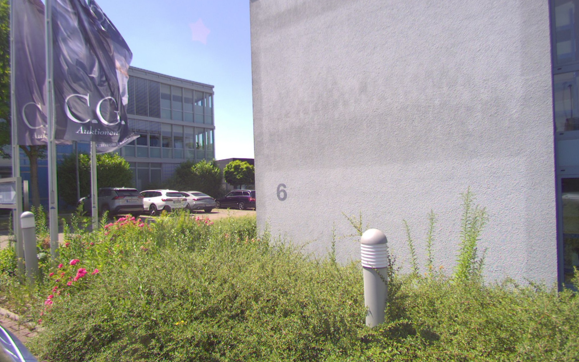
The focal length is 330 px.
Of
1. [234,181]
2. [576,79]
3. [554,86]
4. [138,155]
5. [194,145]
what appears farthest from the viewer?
[234,181]

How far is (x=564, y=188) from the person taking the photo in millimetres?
5007

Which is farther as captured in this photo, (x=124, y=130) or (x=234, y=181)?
(x=234, y=181)

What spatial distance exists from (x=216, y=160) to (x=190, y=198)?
371 inches

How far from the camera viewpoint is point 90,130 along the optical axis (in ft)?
18.3

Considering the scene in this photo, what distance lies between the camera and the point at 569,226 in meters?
5.03

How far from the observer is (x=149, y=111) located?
2887 centimetres

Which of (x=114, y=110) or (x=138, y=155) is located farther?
(x=138, y=155)

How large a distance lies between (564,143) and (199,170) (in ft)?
84.5

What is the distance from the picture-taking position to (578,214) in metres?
5.32

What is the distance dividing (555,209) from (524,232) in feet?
1.63

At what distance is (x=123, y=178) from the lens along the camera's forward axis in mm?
22724

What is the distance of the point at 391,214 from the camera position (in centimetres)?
626

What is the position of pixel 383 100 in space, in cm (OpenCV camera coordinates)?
(177, -149, 633)

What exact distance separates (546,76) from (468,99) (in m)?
1.01

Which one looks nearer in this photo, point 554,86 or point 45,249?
point 554,86

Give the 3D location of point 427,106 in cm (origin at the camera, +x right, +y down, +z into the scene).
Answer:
(240, -126, 587)

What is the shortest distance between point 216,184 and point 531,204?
26.2 metres

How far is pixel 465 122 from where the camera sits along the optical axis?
218 inches

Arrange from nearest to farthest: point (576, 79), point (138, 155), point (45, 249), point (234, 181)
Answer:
point (576, 79) < point (45, 249) < point (138, 155) < point (234, 181)

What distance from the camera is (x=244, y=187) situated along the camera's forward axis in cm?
3626

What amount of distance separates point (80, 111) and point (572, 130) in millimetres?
7725

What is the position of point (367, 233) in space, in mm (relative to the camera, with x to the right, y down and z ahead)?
(1520, 1008, 6516)
